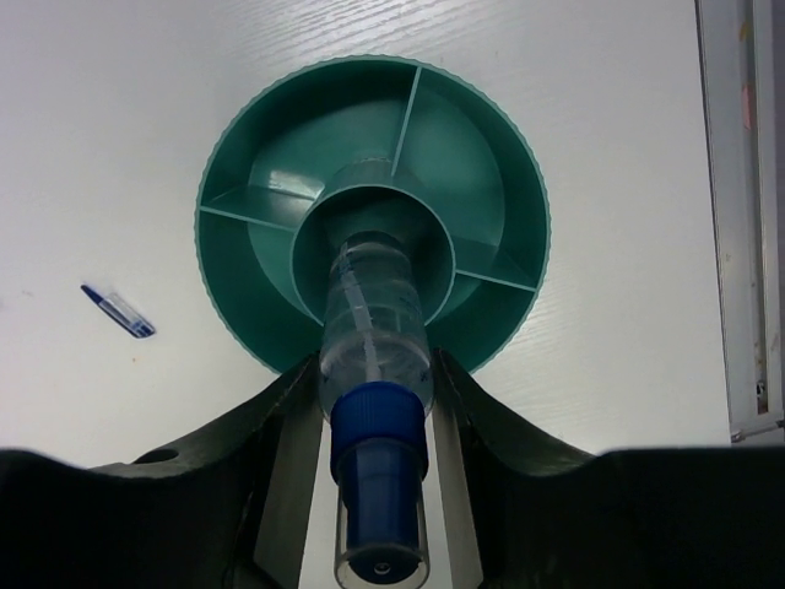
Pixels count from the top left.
How big is the gap between the gripper tips and the blue cap at 379,415 (centimetres)? -> Close to 3.9 centimeters.
